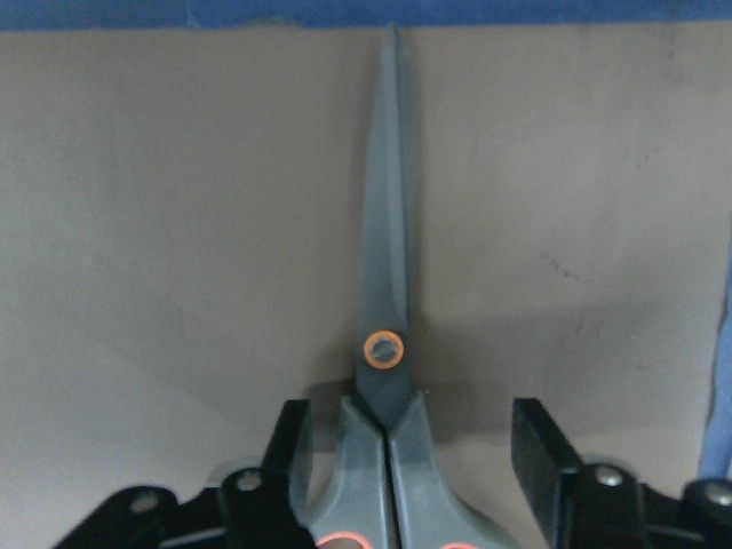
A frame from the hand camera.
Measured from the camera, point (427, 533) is 15.1 cm away.
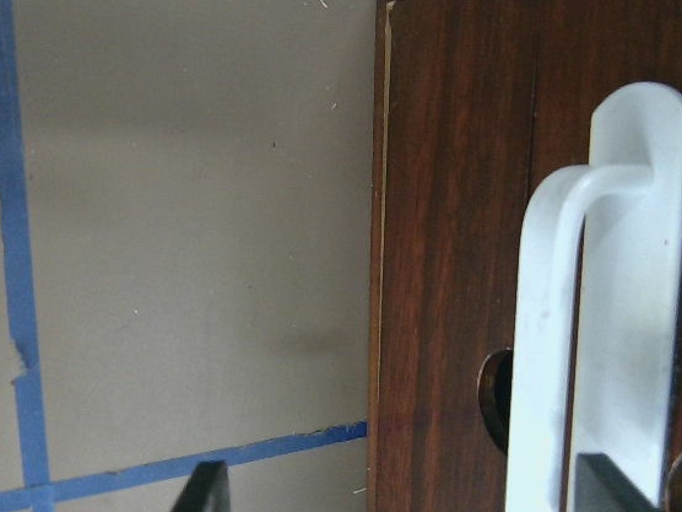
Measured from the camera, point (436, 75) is 23.6 cm away.
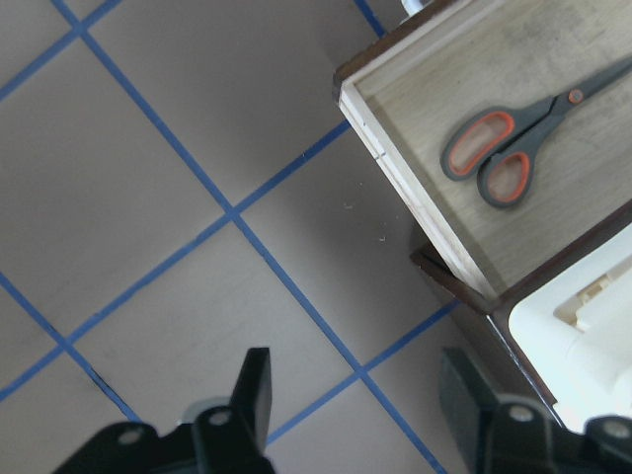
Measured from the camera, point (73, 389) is 51.3 cm away.
